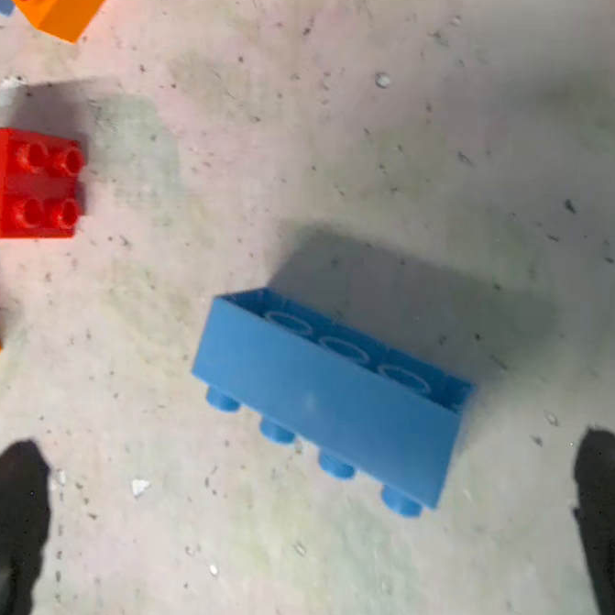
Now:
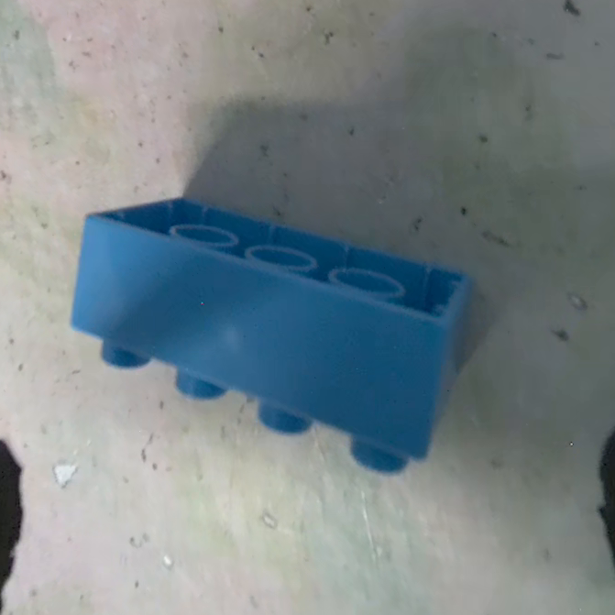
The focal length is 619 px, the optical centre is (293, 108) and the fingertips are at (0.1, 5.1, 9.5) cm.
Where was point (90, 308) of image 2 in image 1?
[208, 362]
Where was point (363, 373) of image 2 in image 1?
[396, 443]
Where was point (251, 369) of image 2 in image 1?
[320, 426]
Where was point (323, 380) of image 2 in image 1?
[369, 443]
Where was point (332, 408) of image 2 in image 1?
[373, 463]
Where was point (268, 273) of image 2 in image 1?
[336, 360]
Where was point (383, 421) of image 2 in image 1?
[408, 479]
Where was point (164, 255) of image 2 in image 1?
[265, 333]
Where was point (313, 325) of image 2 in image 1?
[366, 402]
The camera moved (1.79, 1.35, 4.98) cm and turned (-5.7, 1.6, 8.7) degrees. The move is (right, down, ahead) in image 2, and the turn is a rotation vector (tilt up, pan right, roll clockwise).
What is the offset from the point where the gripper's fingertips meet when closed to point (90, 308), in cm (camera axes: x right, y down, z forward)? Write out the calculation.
In image 1: (208, 362)
Lens distortion: small
Without the rotation = (208, 362) rotated by (5.7, -1.6, -8.7) degrees = (227, 304)
Parallax in x = 227 − 90 = 137 px
Pixels from centre = 227 − 293 = -66 px
Depth = (focal length × move right − pixels from centre × move ahead) ÷ parallax = (619 × 1.79 − (-66) × 4.98) ÷ 137 = (1108.01 − (-328.68)) ÷ 137 = 1436.69 ÷ 137 = 10.5 cm
Right of the camera ≈ -3.5 cm
Down from the camera ≈ 3.2 cm
From the fingertips = (right, down, depth) − fingertips = (-3.5, 3.2, 10.5) − (0.1, 5.1, 9.5) = (-3.6, -1.9, 1.0) cm
Is that point where the fingertips would close? no
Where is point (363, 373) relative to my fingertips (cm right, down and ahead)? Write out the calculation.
In image 1: (396, 443)
Lens distortion: small
Without the rotation = (396, 443) rotated by (5.7, -1.6, -8.7) degrees = (417, 349)
Parallax in x = 417 − 363 = 54 px
Pixels from centre = 417 − 293 = 124 px
Depth = (focal length × move right − pixels from centre × move ahead) ÷ parallax = (619 × 1.79 − 124 × 4.98) ÷ 54 = (1108.01 − 617.52) ÷ 54 = 490.49 ÷ 54 = 9.1 cm
Right of the camera ≈ 1.0 cm
Down from the camera ≈ 3.6 cm
From the fingertips = (right, down, depth) − fingertips = (1.0, 3.6, 9.1) − (0.1, 5.1, 9.5) = (0.9, -1.5, -0.4) cm
Is that point where the fingertips would close? maybe
